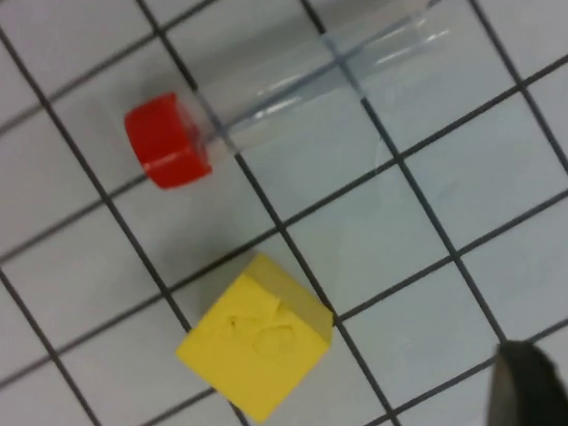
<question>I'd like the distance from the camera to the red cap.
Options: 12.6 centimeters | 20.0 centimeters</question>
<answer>20.0 centimeters</answer>
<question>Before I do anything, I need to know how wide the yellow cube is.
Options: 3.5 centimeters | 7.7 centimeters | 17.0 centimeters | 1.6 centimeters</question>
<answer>3.5 centimeters</answer>
